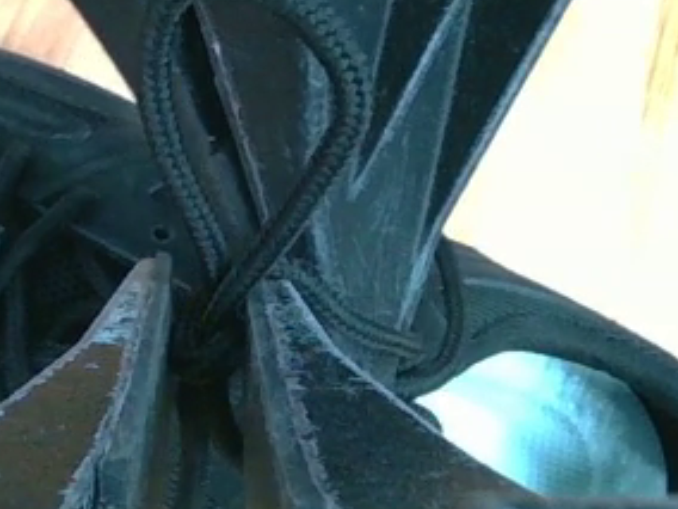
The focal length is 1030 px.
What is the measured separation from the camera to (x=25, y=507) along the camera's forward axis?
0.068 m

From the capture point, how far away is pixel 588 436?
272mm

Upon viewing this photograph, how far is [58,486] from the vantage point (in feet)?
0.243

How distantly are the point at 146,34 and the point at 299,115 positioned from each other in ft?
0.071

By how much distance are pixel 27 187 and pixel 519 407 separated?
13.8 cm

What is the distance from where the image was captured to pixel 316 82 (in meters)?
0.125

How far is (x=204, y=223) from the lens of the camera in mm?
140

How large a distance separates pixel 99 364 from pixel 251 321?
0.089ft

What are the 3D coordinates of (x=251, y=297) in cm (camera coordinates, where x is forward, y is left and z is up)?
(13.2, 1.1, -0.5)

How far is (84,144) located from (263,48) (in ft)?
0.271

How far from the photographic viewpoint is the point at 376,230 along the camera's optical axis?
0.150 meters

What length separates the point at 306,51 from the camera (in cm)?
12.2

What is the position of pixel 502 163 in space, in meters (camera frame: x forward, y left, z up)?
(0.334, -0.051, 0.029)

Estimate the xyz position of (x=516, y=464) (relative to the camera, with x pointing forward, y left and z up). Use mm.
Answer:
(262, -42, -50)

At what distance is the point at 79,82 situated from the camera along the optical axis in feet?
0.744

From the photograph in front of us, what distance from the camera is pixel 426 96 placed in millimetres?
153

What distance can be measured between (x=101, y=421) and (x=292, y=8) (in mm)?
51
